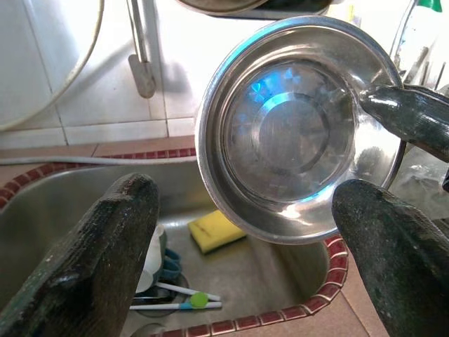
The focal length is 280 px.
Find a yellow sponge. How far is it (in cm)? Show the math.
Pixel: (217, 232)
Edges: (209, 213), (223, 245)
Span in pixels = √((223 - 209)² + (245 - 213)²) = 35 px
Actual span ≈ 6.8 cm
Distance = focal length · actual span / span in pixels = 280 · 6.8 / 35 = 54.4 cm
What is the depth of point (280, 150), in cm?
20.8
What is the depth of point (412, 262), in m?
0.065
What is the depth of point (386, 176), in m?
0.196
